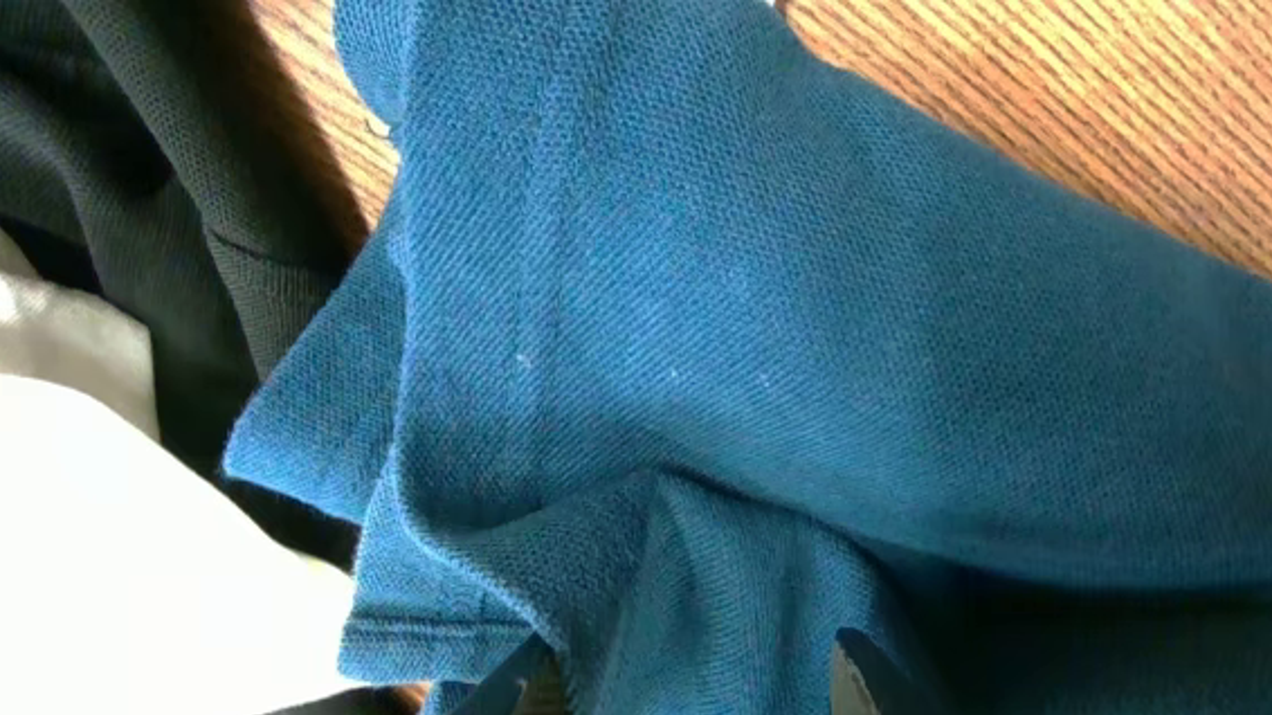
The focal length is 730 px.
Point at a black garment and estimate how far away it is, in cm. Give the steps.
Location: (156, 203)
Endpoints: (35, 264), (292, 156)
Apparent span = √((292 − 35)² + (264 − 156)²) = 279 px
Physical span ≈ 5.0 cm
Depth = focal length × physical span ÷ apparent span = 730 × 5.0 ÷ 279 = 13.1 cm
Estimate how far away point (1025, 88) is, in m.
0.118
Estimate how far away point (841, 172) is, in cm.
9.8
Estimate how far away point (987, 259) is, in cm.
10.0
